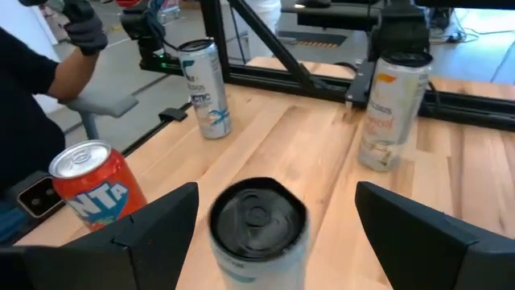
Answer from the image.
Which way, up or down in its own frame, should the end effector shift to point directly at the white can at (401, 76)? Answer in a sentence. To aim directly at the white can at (401, 76), the end effector must shift, in its own frame, up.
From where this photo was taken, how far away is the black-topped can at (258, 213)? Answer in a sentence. I'd estimate 143 mm.
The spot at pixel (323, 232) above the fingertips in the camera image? No.
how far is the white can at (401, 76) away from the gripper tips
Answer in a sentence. The fingertips are 250 mm from the white can at (401, 76).
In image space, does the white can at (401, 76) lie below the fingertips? No.
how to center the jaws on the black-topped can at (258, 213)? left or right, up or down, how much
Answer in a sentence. Shift 9 mm to the left and 29 mm down.
